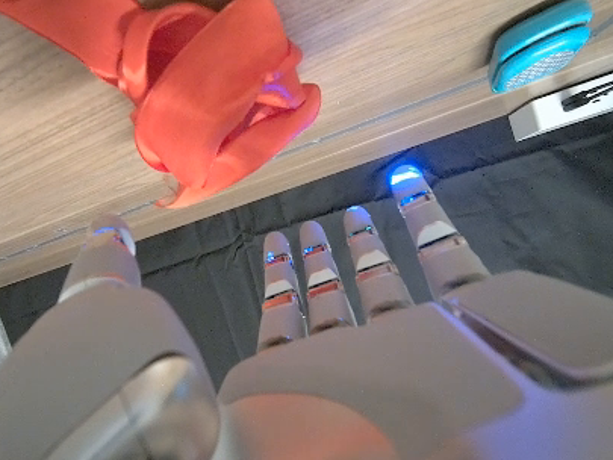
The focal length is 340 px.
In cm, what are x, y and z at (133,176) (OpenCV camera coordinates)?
(-16.6, -4.8, 29.8)

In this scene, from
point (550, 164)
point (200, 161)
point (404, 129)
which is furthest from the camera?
point (550, 164)

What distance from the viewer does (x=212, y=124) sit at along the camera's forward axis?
137mm

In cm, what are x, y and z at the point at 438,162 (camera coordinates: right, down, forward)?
(24.8, -12.0, 73.0)

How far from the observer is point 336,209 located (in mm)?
753

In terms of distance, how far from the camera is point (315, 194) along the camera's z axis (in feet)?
2.46

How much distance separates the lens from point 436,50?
10.97 inches

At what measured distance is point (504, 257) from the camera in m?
0.75

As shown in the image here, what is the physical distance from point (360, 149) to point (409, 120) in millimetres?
80

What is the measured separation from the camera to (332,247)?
0.76 m

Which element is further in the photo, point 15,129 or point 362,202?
point 362,202

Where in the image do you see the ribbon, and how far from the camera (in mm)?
(209, 82), 133 mm

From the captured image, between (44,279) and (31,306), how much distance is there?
0.319ft

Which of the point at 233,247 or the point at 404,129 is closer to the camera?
the point at 404,129

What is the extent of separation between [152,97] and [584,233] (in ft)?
2.71

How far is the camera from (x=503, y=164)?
2.389 ft

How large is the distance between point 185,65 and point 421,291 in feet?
2.34

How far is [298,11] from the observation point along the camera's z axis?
0.17 m
